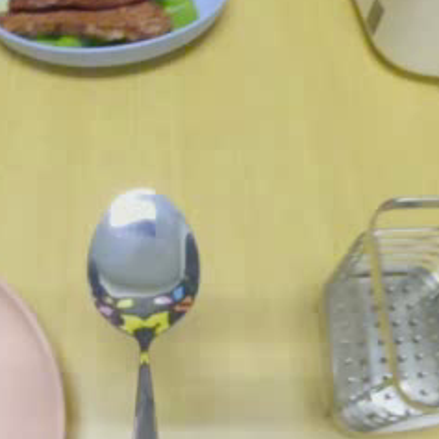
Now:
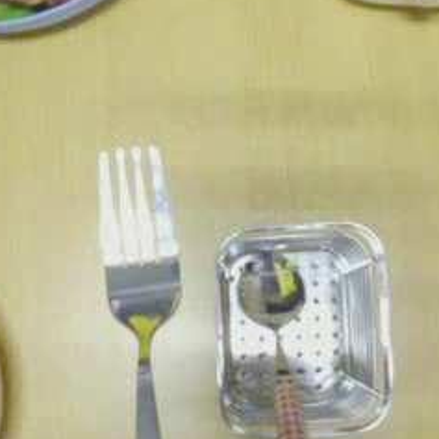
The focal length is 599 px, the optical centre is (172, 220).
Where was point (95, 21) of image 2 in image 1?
[164, 68]
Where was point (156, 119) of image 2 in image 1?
[228, 157]
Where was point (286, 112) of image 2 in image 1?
[351, 160]
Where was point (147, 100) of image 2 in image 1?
[218, 140]
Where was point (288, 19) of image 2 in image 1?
[343, 84]
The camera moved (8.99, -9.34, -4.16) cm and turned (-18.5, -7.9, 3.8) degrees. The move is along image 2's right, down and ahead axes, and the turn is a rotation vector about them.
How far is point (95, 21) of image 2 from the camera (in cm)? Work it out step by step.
Same point in image 1: (164, 68)
Lens distortion: too large to triangulate
Depth ~ 40.2 cm
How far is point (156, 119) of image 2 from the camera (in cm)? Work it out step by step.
Same point in image 1: (228, 157)
Lens distortion: too large to triangulate
Depth ~ 38.2 cm
